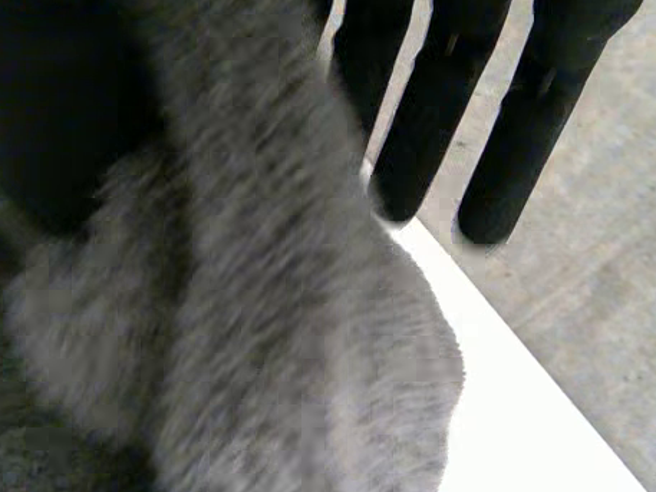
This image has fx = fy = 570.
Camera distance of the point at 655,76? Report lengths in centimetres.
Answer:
Approximately 61.2 centimetres.
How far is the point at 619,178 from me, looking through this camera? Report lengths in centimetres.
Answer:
Approximately 61.3 centimetres.
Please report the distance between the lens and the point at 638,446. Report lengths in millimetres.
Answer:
Approximately 561 millimetres.
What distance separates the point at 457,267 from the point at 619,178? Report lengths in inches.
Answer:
Approximately 7.6 inches.
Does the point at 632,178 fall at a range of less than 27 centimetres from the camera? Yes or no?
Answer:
No.
